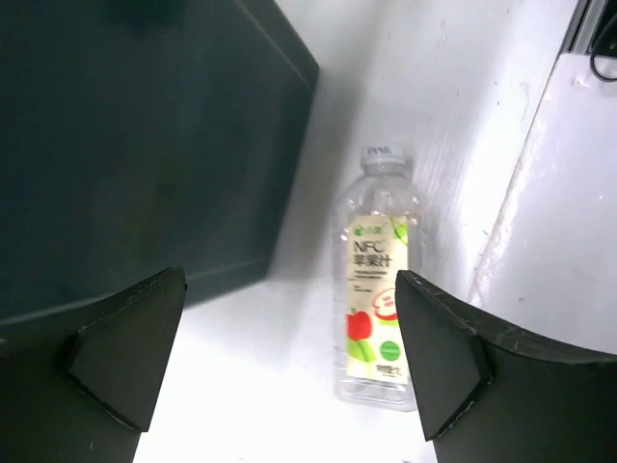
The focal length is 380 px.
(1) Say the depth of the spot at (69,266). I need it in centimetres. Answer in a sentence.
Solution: The camera sees the spot at (69,266) at a depth of 19.8 centimetres.
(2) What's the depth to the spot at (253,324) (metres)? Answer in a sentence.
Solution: The spot at (253,324) sits 0.456 metres from the camera.
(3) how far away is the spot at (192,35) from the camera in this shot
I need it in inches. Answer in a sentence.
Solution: From the lens, the spot at (192,35) is about 9.1 inches away.
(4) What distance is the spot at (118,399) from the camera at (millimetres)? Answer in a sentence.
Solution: The spot at (118,399) lies at roughly 98 millimetres from the camera.
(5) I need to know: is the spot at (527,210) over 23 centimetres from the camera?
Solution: Yes
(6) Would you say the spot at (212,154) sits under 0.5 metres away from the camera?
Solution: Yes
